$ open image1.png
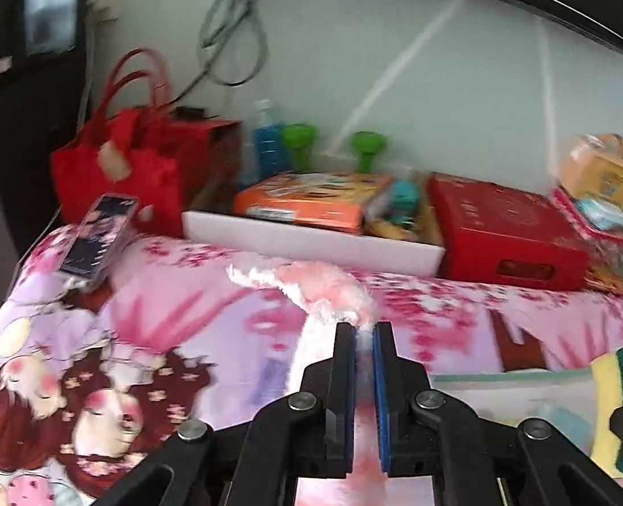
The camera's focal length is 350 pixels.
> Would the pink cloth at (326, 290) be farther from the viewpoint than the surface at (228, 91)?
no
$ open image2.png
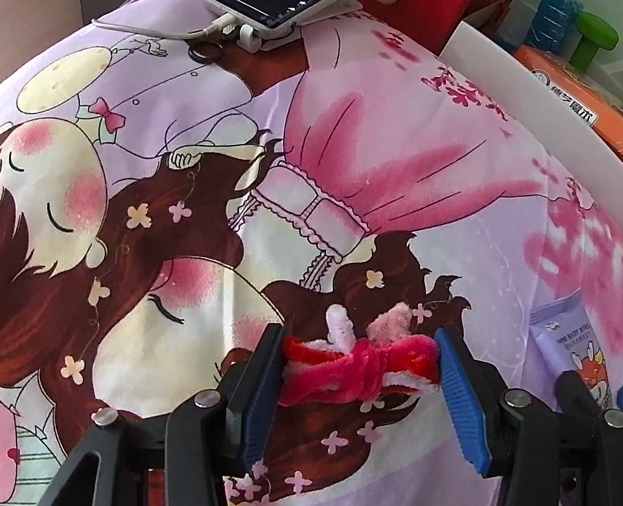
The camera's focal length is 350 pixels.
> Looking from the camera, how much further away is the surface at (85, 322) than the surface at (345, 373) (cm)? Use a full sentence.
The camera's distance to the surface at (85, 322) is greater than its distance to the surface at (345, 373) by 2.7 centimeters.
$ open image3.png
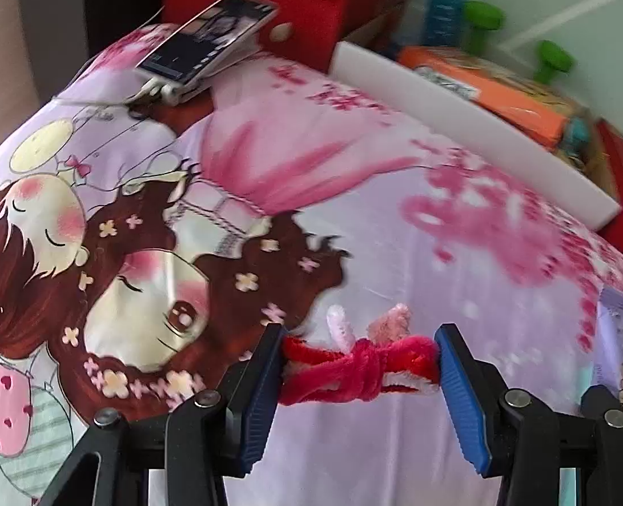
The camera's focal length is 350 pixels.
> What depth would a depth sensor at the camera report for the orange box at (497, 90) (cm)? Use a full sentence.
In this image, the depth of the orange box at (497, 90) is roughly 33.8 centimeters.
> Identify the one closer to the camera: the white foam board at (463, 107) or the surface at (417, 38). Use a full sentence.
Looking at the white foam board at (463, 107) and the surface at (417, 38), the camera sits closer to the white foam board at (463, 107).
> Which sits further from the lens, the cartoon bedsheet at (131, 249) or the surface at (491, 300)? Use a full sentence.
Of the surface at (491, 300) and the cartoon bedsheet at (131, 249), the more remote from the camera is the surface at (491, 300).
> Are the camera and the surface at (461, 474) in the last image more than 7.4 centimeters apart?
yes
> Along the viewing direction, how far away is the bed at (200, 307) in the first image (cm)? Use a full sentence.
The camera sees the bed at (200, 307) in the first image at a depth of 42.3 centimeters.
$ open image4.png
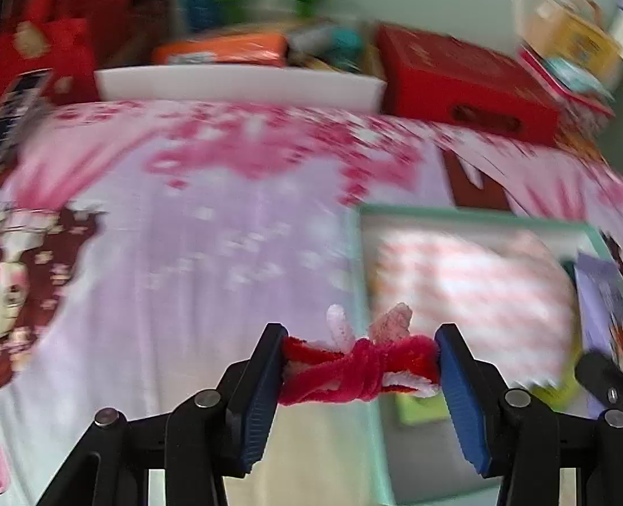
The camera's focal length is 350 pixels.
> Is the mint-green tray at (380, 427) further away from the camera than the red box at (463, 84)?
no
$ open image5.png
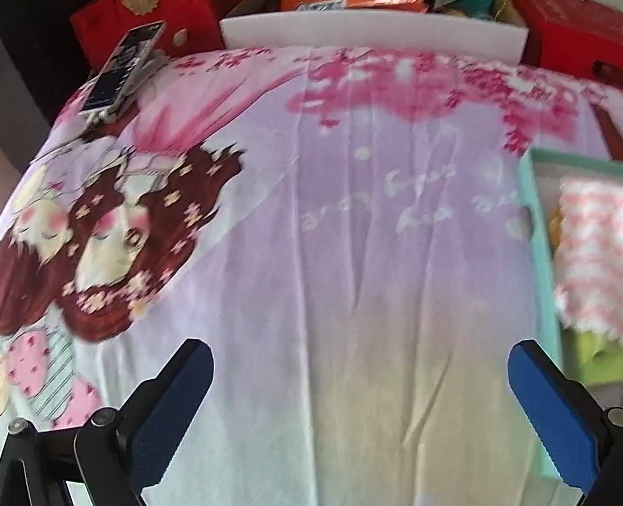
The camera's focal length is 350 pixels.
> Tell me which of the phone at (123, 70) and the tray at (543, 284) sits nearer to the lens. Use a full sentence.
Of the two, the phone at (123, 70) and the tray at (543, 284), the one nearest the camera is the tray.
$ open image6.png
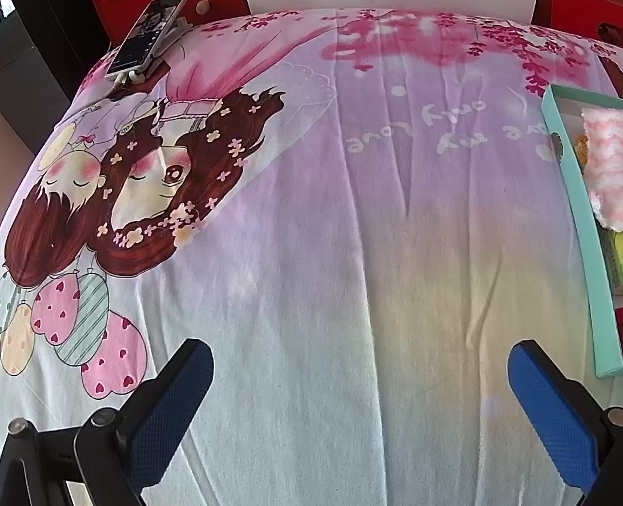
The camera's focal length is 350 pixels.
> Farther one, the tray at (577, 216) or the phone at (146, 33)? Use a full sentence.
Between the tray at (577, 216) and the phone at (146, 33), the greater distance from the camera belongs to the phone.
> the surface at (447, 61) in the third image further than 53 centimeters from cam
no
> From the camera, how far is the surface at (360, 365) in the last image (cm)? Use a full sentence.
The distance between the lens and the surface at (360, 365) in the last image is 17.5 centimeters.
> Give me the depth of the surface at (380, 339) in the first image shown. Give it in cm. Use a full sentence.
Relative to the camera, the surface at (380, 339) in the first image shown sits at a depth of 10.4 centimeters.
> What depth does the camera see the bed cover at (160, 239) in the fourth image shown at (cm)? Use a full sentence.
The distance between the lens and the bed cover at (160, 239) in the fourth image shown is 27.7 centimeters.
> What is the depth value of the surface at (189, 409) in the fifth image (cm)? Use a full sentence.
Judging by eye, the surface at (189, 409) in the fifth image is 9.3 centimeters from the camera.
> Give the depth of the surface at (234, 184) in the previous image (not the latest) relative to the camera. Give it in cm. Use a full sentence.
The depth of the surface at (234, 184) in the previous image (not the latest) is 27.1 centimeters.
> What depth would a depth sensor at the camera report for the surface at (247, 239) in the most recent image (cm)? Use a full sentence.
The distance from the camera to the surface at (247, 239) in the most recent image comes out to 22.4 centimeters.
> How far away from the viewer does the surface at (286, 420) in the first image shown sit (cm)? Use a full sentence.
The camera sees the surface at (286, 420) in the first image shown at a depth of 7.3 centimeters.
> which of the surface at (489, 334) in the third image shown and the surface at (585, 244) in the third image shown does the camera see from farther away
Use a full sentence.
When the surface at (489, 334) in the third image shown and the surface at (585, 244) in the third image shown are compared by camera distance, the farther is the surface at (585, 244) in the third image shown.
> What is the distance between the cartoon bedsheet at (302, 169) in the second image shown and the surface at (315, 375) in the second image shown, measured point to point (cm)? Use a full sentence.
Between the cartoon bedsheet at (302, 169) in the second image shown and the surface at (315, 375) in the second image shown, the distance is 11.3 centimeters.
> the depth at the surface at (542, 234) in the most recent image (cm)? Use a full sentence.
Along the camera's viewing axis, the surface at (542, 234) in the most recent image is 18.7 centimeters out.
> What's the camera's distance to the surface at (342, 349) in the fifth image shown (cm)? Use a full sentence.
From where the picture was taken, the surface at (342, 349) in the fifth image shown is about 19.6 centimeters away.
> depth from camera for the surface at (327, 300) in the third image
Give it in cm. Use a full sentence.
The range from the camera to the surface at (327, 300) in the third image is 22.2 centimeters.
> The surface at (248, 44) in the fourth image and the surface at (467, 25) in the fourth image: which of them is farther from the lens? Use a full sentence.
Comparing the surface at (248, 44) in the fourth image with the surface at (467, 25) in the fourth image, the object at greater depth is the surface at (467, 25) in the fourth image.
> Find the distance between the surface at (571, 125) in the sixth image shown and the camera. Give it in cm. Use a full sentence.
The estimated depth of the surface at (571, 125) in the sixth image shown from the camera is 22.4 centimeters.
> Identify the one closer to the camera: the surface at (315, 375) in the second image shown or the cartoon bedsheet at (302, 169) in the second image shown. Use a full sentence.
Of the surface at (315, 375) in the second image shown and the cartoon bedsheet at (302, 169) in the second image shown, the shallower in depth is the surface at (315, 375) in the second image shown.
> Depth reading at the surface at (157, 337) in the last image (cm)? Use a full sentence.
The estimated depth of the surface at (157, 337) in the last image from the camera is 20.5 centimeters.
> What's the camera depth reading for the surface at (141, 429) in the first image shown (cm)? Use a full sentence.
The distance from the camera to the surface at (141, 429) in the first image shown is 28.4 centimeters.
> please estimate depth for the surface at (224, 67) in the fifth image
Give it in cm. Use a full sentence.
The estimated depth of the surface at (224, 67) in the fifth image from the camera is 37.8 centimeters.
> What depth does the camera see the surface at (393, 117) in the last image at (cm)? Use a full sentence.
From the lens, the surface at (393, 117) in the last image is about 25.4 centimeters away.
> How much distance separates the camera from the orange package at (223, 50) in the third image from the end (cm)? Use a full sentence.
From where the picture was taken, the orange package at (223, 50) in the third image from the end is about 41.1 centimeters away.
